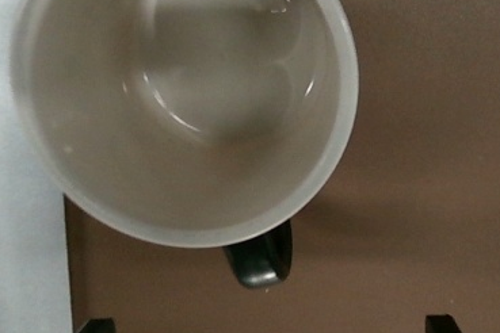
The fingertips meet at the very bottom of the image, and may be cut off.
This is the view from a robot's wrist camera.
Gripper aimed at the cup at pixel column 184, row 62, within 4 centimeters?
no
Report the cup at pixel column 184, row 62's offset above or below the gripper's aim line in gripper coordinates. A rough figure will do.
8 centimeters up
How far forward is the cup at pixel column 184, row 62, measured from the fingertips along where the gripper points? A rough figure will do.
7 centimeters
